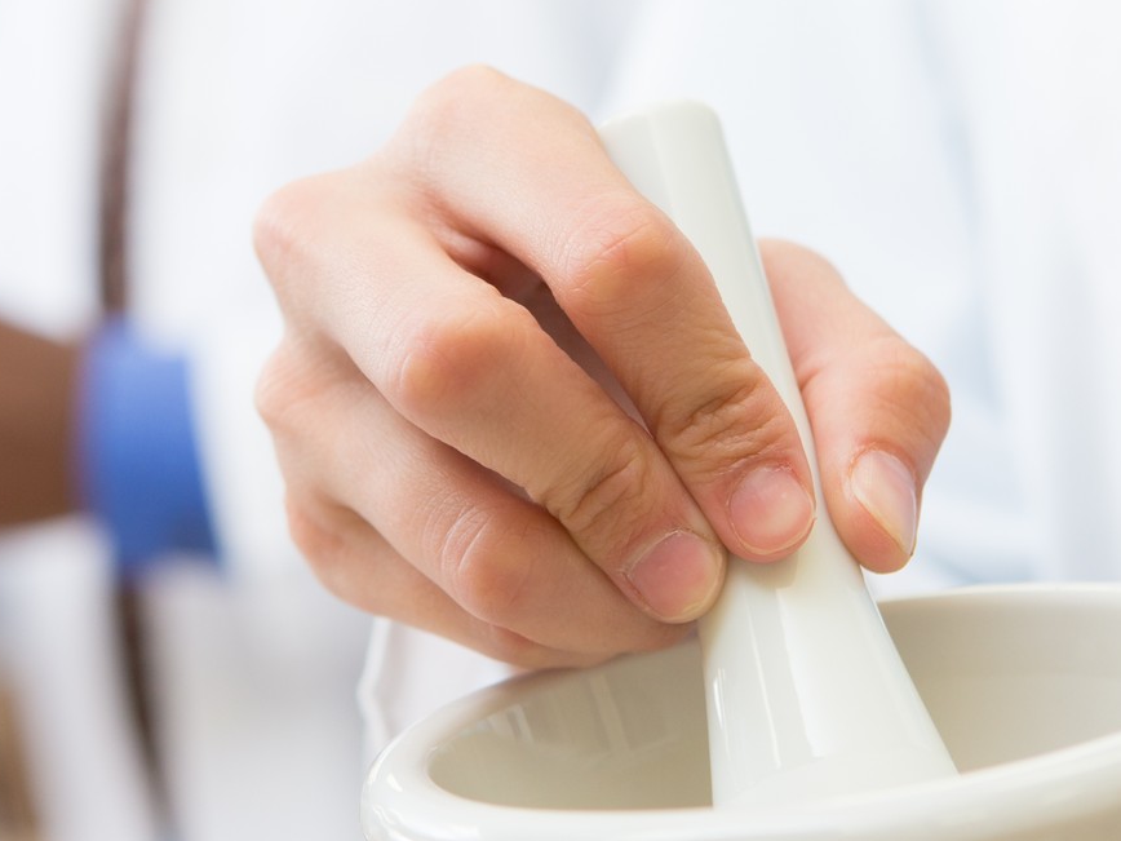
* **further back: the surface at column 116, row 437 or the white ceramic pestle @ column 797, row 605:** surface at column 116, row 437
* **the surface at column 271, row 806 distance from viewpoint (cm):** 83.0
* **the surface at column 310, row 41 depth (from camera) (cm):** 79.5
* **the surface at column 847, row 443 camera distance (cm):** 50.8
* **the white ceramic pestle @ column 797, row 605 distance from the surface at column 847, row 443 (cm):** 2.8
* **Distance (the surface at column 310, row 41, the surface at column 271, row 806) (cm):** 19.9
